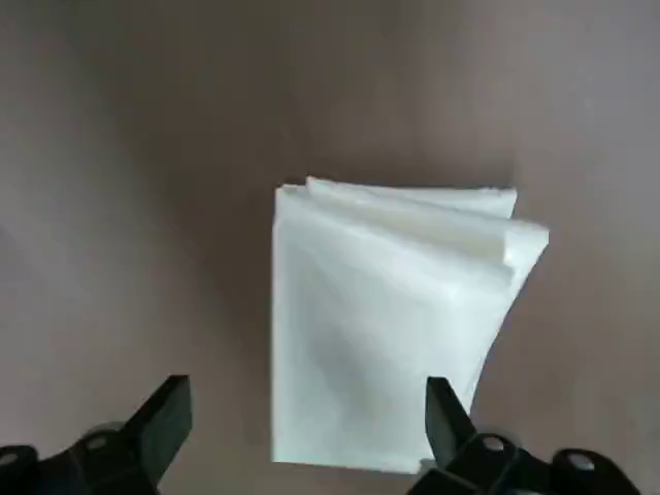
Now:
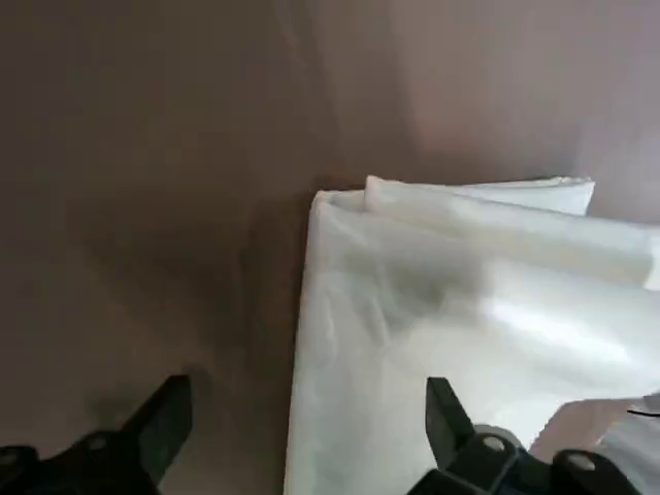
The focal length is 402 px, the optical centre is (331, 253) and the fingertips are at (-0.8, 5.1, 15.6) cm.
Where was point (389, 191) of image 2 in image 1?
[321, 187]
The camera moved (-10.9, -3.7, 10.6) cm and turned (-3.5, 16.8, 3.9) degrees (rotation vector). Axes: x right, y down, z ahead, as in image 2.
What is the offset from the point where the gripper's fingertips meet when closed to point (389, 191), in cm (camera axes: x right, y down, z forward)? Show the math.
Same point in image 1: (321, 187)
Lens distortion: small
Corrected for the turn = (321, 187) rotated by (3.5, -16.8, -3.9) degrees = (192, 162)
Parallax in x = 192 - 389 = -197 px
Pixels from centre = 192 - 331 = -139 px
Depth = (focal length * move right - pixels from centre * move ahead) / parallax = (402 * (-10.9) - (-139) * 10.6) / (-197) = (-4381.8 - (-1473.4)) / (-197) = -2908.4 / (-197) = 14.8 cm
Right of the camera = (x - centre x) * depth / focal length = (389 - 331) * 14.8 / 402 = 2.1 cm
Down from the camera = (y - centre y) * depth / focal length = (191 - 253) * 14.8 / 402 = -2.3 cm
From the fingertips = (right, down, depth) - fingertips = (2.1, -2.3, 14.8) - (-0.8, 5.1, 15.6) = (2.9, -7.4, -0.8) cm
Between the fingers? no
